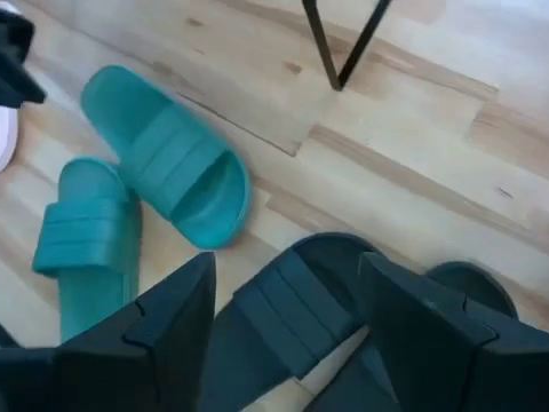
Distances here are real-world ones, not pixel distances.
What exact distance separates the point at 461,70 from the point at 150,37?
0.353 meters

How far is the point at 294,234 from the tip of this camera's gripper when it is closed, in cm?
26.2

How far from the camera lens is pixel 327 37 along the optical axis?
39.0 centimetres

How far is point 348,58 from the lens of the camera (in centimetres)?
38.1

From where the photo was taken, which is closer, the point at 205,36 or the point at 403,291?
the point at 403,291

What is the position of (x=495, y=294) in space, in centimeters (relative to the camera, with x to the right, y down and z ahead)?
(17.0, 6.8, 28.9)

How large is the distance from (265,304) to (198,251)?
121mm

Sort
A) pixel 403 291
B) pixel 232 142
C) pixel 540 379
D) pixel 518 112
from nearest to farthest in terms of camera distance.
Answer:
1. pixel 540 379
2. pixel 403 291
3. pixel 518 112
4. pixel 232 142

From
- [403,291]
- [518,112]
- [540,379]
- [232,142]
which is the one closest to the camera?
[540,379]

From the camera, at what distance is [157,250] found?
0.408m

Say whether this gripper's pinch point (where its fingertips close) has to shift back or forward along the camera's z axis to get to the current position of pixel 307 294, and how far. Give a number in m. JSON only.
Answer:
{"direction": "forward", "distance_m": 0.197}

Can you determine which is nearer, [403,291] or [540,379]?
[540,379]

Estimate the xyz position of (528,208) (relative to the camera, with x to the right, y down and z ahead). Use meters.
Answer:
(0.217, 0.002, 0.321)

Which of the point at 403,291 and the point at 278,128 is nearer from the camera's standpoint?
the point at 403,291

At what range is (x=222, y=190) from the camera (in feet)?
1.225

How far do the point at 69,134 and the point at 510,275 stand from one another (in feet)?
1.667

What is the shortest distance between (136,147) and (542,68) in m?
0.377

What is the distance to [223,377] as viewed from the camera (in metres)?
0.342

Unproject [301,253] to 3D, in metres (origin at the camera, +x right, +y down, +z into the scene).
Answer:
(0.024, 0.044, 0.343)

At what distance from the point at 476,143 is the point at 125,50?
1.355ft

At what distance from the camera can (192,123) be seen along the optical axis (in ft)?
1.182

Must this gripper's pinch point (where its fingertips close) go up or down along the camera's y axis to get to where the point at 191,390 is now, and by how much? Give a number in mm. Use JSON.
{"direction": "down", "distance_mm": 22}

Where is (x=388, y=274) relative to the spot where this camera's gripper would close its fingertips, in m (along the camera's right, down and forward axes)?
(0.021, -0.002, -0.017)

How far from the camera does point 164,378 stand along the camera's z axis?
6.1cm

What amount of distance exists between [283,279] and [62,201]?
260 millimetres

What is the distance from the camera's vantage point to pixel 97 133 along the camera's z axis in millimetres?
452

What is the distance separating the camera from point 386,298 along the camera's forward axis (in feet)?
0.299
